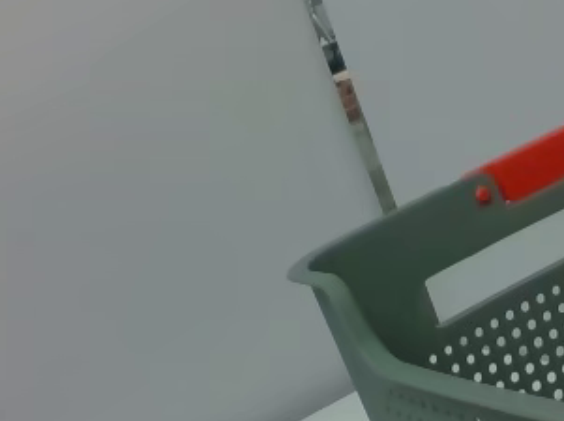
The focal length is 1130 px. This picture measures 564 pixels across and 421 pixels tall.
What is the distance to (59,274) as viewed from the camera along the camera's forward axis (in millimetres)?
888

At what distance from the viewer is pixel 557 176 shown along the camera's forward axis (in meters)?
0.591

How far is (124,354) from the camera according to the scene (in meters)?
0.906

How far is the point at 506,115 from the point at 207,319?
0.983 ft

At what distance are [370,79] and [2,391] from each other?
38.2cm

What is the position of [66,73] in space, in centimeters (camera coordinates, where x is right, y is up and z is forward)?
(-16.3, 10.3, 88.5)

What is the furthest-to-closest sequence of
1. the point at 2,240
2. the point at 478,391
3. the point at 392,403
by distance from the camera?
the point at 2,240 > the point at 392,403 > the point at 478,391

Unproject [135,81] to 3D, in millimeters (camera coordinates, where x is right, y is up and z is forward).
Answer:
(-113, 100, 902)

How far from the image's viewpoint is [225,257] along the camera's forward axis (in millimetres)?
930

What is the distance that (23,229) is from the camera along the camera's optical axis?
879 millimetres

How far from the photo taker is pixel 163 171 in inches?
35.86

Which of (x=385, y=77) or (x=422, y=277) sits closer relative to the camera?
(x=422, y=277)

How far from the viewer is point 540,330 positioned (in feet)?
1.929

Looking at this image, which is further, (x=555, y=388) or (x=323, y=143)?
(x=323, y=143)

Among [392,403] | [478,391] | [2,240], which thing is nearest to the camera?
[478,391]

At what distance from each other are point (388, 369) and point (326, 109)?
0.534m

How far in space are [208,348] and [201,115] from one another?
0.623 ft

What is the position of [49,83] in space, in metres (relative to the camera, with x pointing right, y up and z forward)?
(-0.175, 0.095, 0.882)

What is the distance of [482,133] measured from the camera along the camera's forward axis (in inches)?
32.47

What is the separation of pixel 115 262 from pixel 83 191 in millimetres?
61

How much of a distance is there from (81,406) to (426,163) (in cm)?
33.5

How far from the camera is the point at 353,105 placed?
37.93 inches
